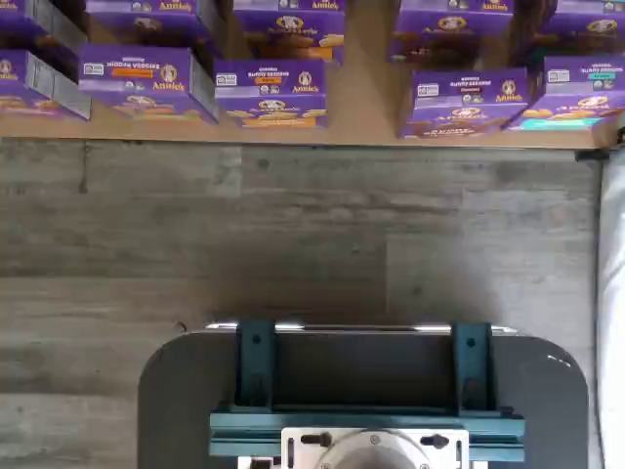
Q: Which of pixel x=492, y=396 or pixel x=67, y=419 is the shorter distance from the camera?
A: Pixel x=492, y=396
Q: Which of pixel x=31, y=22 or pixel x=495, y=316 is the shorter distance from the camera?
A: Pixel x=31, y=22
Q: Which of pixel x=87, y=286 or pixel x=298, y=103 is the shorter distance from the camera?
A: Pixel x=298, y=103
Q: How far would I have to move to get from pixel x=67, y=419 to pixel x=183, y=405 in a straight line? Give it in cm.
A: 44.7 cm
Q: Could you check if pixel x=183, y=405 is closer to the camera than 90 cm?
A: Yep
